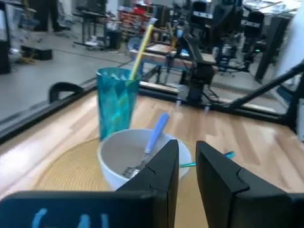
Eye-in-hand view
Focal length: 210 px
Operator question: is the purple-blue handle at (156, 132) on the right of the gripper? (Y/N)
N
How far sideways must you move the gripper to be aligned with the pale bowl at (123, 159)? Use inches. Use signs: + is left.
4.0
Operator here: in the gripper camera, should I jog up or down to aim at the pale bowl at (123, 159)?
down
Is the fingertip distance to the teal cup at (116, 102) shorter than 7 inches? (Y/N)
N
